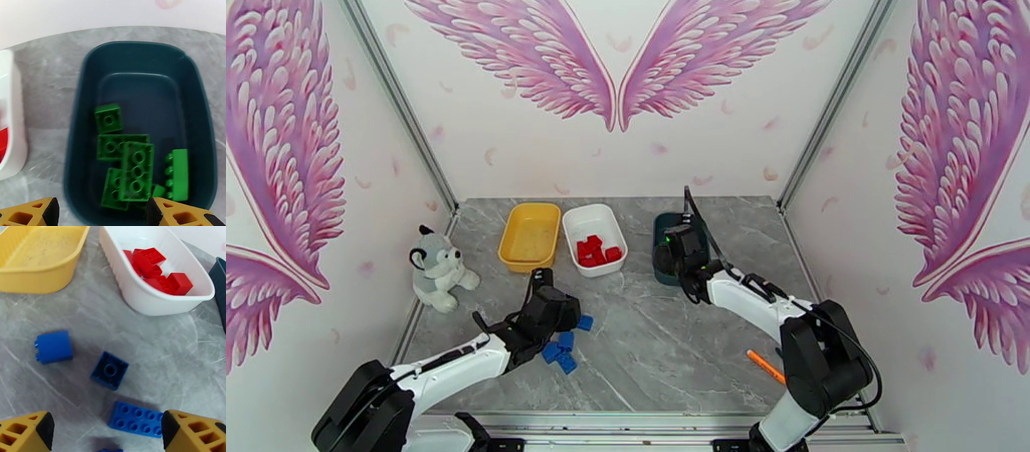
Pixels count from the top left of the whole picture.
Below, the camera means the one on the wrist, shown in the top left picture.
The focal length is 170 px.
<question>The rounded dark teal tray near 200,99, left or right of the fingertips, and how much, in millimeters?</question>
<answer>It's 126 millimeters to the right.</answer>
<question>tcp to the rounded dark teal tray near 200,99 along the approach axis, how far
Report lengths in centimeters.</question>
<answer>Looks like 11.9 centimeters.</answer>
